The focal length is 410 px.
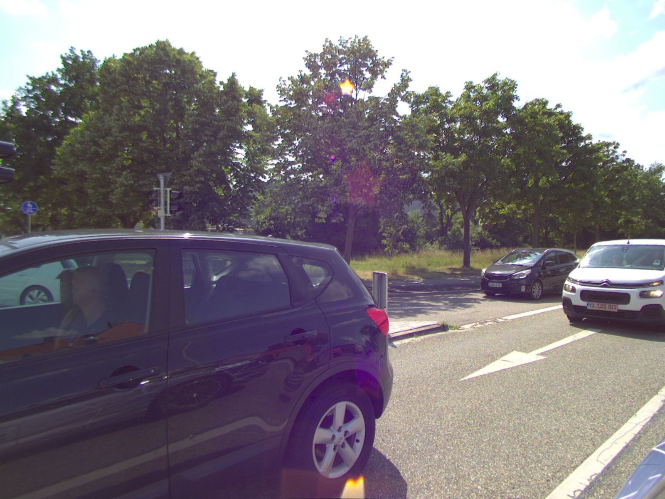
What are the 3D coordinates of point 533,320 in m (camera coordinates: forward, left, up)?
(8.74, -4.27, -1.44)

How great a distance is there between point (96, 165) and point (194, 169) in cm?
499

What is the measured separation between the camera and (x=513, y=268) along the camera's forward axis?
12978 mm

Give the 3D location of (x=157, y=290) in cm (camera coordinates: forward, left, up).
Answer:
(339, 143, -32)

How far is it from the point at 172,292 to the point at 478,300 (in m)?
10.7

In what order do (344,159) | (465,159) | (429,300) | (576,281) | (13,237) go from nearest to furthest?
(13,237) → (576,281) → (429,300) → (344,159) → (465,159)

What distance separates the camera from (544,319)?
877cm

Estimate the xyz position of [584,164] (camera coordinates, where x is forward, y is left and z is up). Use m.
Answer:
(29.36, -18.03, 5.83)

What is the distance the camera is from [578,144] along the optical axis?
29.4m

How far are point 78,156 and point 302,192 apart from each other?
11660 millimetres

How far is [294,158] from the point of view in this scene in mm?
17566

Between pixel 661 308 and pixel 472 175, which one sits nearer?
pixel 661 308

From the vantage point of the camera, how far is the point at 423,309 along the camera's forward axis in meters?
10.4

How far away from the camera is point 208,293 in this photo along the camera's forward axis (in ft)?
11.2

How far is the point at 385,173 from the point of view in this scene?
1817cm

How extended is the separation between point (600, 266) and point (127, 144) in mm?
19297

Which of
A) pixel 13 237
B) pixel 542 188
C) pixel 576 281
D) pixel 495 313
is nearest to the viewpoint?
pixel 13 237

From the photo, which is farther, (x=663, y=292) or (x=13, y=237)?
(x=663, y=292)

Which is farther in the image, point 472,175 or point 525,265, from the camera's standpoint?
point 472,175

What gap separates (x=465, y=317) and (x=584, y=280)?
2425 mm

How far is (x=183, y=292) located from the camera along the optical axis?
3.43 meters

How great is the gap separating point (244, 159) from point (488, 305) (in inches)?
738

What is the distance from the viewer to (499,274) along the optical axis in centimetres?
1322
